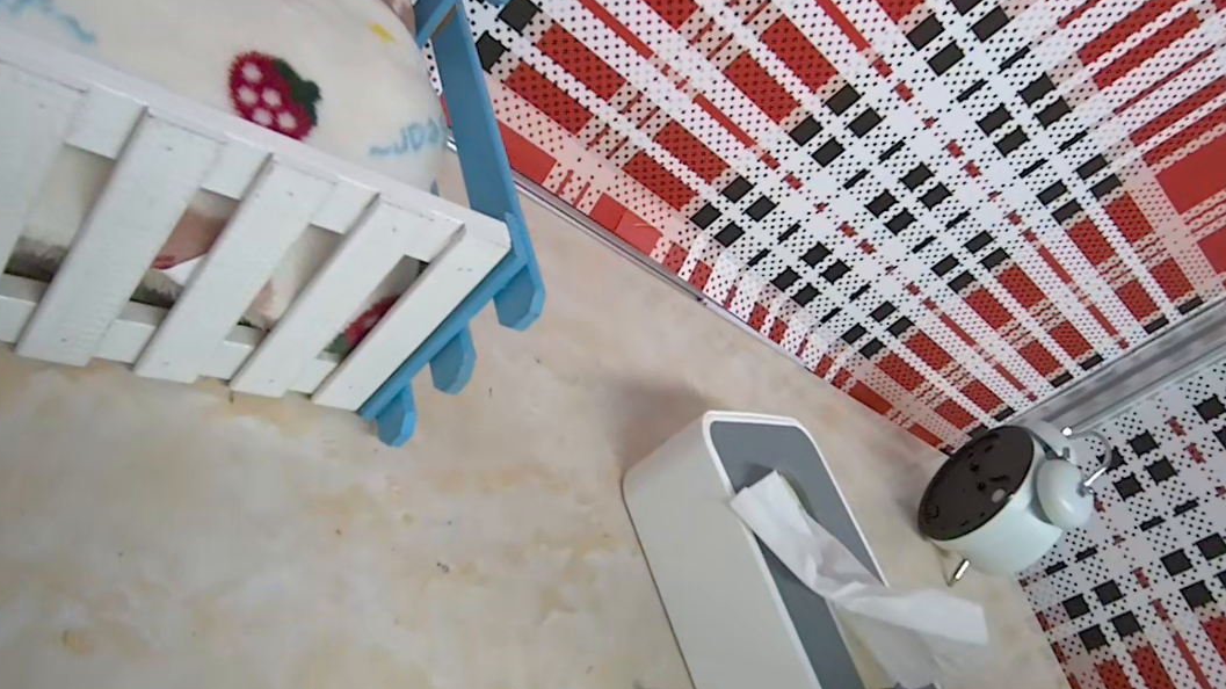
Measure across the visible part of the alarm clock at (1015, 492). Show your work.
True size ~ 10.6 cm
Edge pixels: (973, 438), (1055, 542)
Size in the image = sqrt((1055 - 973)**2 + (542 - 438)**2) = 132 px
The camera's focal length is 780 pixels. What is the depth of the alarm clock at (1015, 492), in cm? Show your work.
Distance from the camera = focal length * true size / size in the image = 780 * 10.6 / 132 = 62.6 cm
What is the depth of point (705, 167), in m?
0.61
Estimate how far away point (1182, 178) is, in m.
0.67
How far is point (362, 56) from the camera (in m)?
0.28
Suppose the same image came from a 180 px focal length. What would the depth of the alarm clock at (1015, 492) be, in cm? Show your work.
Distance from the camera = focal length * true size / size in the image = 180 * 10.6 / 132 = 14.5 cm
